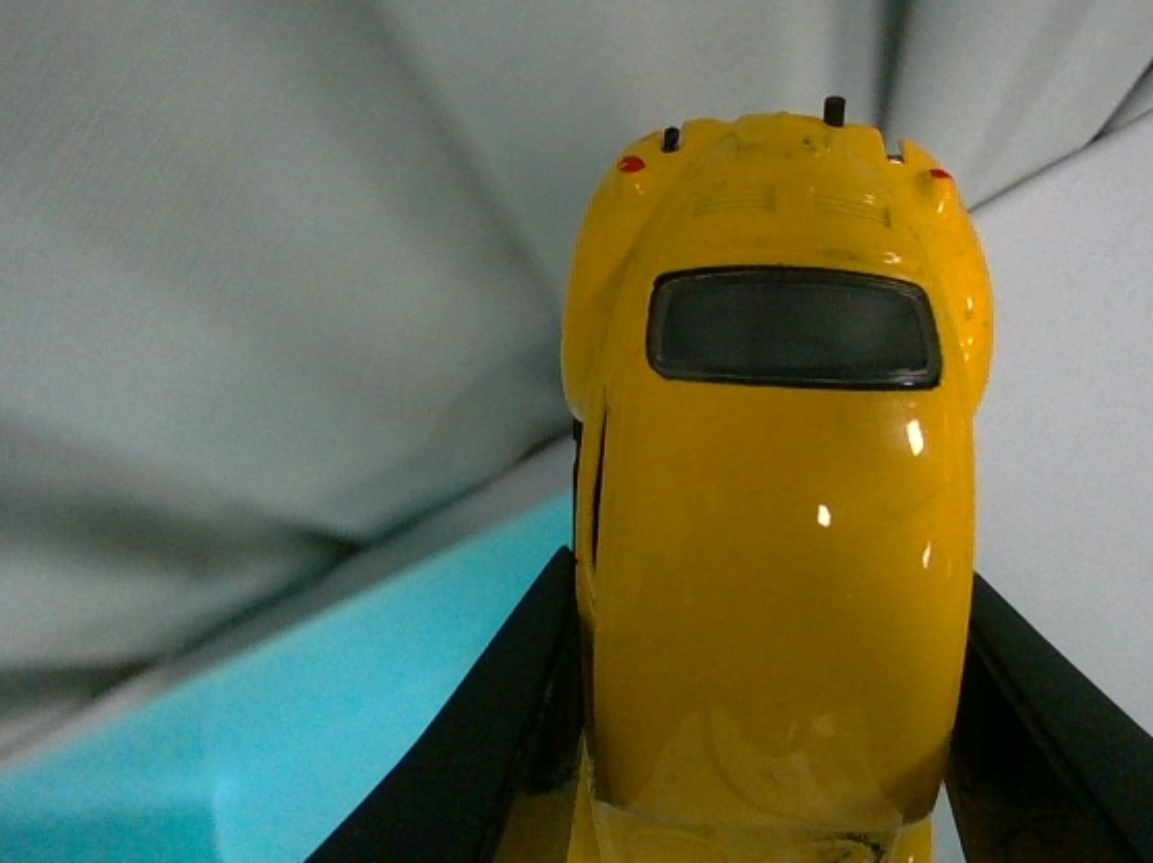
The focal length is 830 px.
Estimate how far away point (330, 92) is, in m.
0.151
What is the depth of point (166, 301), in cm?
16.9
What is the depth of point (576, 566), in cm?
8.1
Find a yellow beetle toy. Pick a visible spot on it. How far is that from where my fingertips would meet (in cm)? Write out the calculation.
Where the fingertips would meet: at (734, 552), depth: about 10.2 cm
Yellow beetle toy: at (779, 334), depth: about 7.2 cm
Ahead = object depth - fingertip depth = 7.2 - 10.2 = -3.0 cm
Right of the fingertips: about 0.1 cm
Down from the fingertips: about -2.5 cm
Straight-line distance = sqrt(ahead^2 + right^2 + down^2) = sqrt((-3.0)^2 + 0.1^2 + (-2.5)^2) = 3.9 cm
